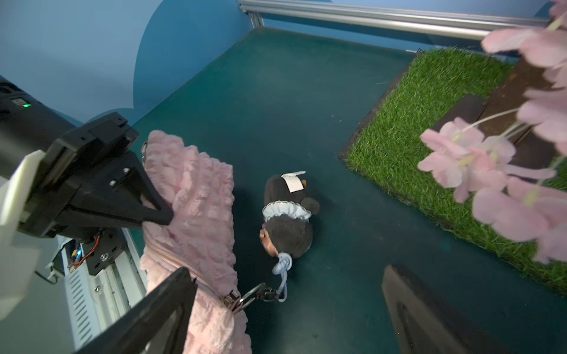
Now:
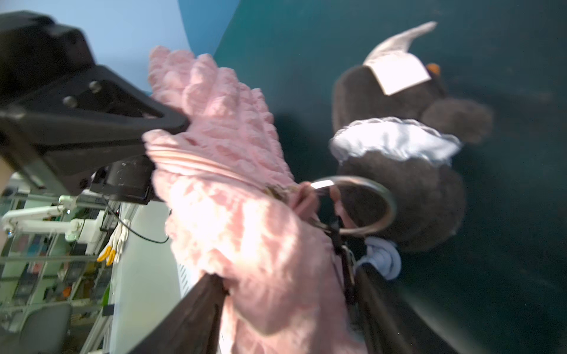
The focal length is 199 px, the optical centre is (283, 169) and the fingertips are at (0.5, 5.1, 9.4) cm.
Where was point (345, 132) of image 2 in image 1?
[272, 204]
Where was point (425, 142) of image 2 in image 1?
[301, 212]
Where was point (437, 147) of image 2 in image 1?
[305, 214]
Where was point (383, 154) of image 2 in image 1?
[287, 215]
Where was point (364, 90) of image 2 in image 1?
[281, 187]
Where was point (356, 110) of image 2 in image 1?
[278, 195]
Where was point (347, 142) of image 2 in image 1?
[272, 209]
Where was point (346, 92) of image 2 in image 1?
[273, 186]
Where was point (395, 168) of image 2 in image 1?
[292, 221]
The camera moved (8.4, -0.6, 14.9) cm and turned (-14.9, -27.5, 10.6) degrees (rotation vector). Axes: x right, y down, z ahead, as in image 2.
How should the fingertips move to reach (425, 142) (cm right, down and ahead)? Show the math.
Match in image 1: (301, 212)
Lens distortion: small, but non-square pixels can throw off triangulation
Depth: about 9.7 cm
Right of the camera = (x - centre x) * depth / focal length = (425 - 283) * 9.7 / 199 = 6.9 cm
Down from the camera = (y - centre y) * depth / focal length = (142 - 169) * 9.7 / 199 = -1.3 cm
Offset = (right, down, depth) - fingertips = (6.9, -1.3, 9.7) - (0.5, 5.1, 9.4) = (6.4, -6.4, 0.3) cm
Is that point where the fingertips would close? no
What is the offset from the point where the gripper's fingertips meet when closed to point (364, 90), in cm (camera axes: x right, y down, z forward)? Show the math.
Match in image 1: (281, 187)
Lens distortion: small, but non-square pixels can throw off triangulation
Depth: about 11.2 cm
Right of the camera: about 4.6 cm
Down from the camera: about -4.2 cm
Offset = (right, down, depth) - fingertips = (4.6, -4.2, 11.2) - (0.5, 5.1, 9.4) = (4.1, -9.3, 1.8) cm
Is that point where the fingertips would close? no
